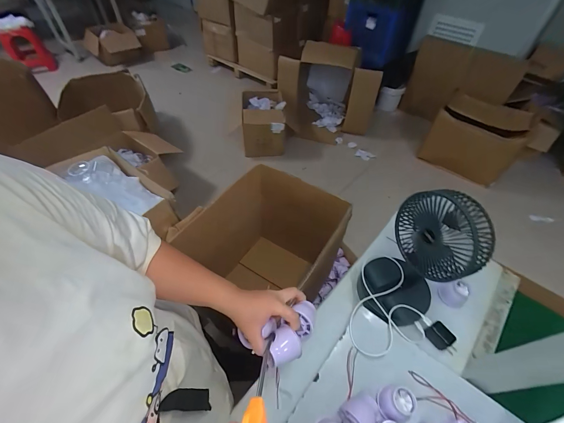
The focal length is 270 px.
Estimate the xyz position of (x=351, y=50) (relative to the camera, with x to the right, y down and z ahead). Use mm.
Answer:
(489, -1143, 1909)

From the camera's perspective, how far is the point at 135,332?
0.856 feet

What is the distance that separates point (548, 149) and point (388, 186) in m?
1.26

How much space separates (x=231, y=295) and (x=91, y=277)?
0.23 meters

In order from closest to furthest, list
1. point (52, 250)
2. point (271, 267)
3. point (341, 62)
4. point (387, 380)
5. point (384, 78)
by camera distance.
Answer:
point (52, 250), point (387, 380), point (271, 267), point (341, 62), point (384, 78)

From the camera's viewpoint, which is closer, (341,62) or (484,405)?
(484,405)

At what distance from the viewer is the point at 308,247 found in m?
1.10

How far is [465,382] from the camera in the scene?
0.52 meters

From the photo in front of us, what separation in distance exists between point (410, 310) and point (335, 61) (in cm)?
185.3

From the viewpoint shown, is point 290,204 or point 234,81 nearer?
point 290,204

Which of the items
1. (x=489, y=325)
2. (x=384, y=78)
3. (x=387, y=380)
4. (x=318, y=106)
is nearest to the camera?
(x=387, y=380)

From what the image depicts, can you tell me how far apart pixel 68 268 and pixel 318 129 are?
2157 millimetres

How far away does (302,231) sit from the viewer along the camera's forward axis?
1062 mm

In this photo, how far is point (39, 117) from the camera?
149.4 centimetres

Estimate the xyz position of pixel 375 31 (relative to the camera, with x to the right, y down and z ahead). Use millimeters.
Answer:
(804, -1543, 2312)

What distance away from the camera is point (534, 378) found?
420 mm

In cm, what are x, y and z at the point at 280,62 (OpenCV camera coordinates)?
(-1.3, -114.1, 206.0)

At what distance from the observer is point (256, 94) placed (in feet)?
6.68

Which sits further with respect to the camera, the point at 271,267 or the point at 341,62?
the point at 341,62

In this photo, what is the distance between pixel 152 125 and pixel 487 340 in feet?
6.61

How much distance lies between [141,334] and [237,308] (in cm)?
18.5

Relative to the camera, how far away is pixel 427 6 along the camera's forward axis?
2.04 meters

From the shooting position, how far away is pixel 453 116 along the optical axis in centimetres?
188.8
